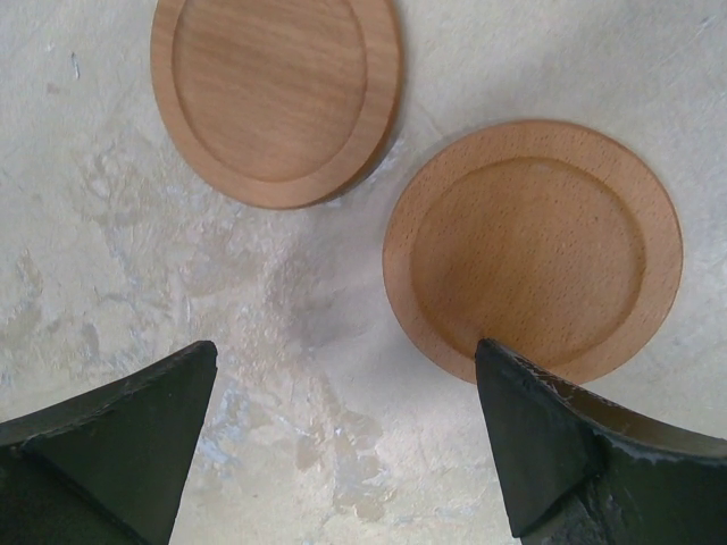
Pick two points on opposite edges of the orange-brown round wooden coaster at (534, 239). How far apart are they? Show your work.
True span ≈ 9.0 cm
Opposite edges: (384, 249), (682, 252)
Span in pixels = √((682 − 384)² + (252 − 249)²) = 298 px
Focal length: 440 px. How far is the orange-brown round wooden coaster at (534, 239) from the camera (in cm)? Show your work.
Distance from the camera = focal length × true span / span in pixels = 440 × 9.0 / 298 = 13.3 cm
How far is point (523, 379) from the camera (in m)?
0.106
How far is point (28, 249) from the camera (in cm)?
20.9
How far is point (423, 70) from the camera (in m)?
0.135
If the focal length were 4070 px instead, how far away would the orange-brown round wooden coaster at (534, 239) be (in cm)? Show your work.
Distance from the camera = focal length × true span / span in pixels = 4070 × 9.0 / 298 = 122.9 cm
